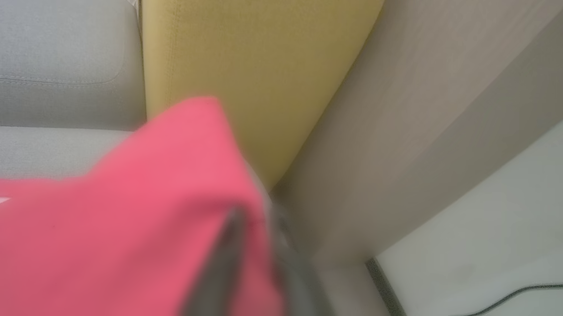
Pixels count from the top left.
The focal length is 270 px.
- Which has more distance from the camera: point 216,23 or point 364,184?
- Point 364,184.
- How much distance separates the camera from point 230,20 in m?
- Approx. 0.342 meters.
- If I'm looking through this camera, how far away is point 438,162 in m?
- Approx. 0.402 meters.
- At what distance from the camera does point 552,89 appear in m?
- Approx. 0.351 meters.
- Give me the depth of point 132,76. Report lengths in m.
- Approx. 0.476 meters.
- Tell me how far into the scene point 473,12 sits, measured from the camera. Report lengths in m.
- Approx. 0.337 meters.
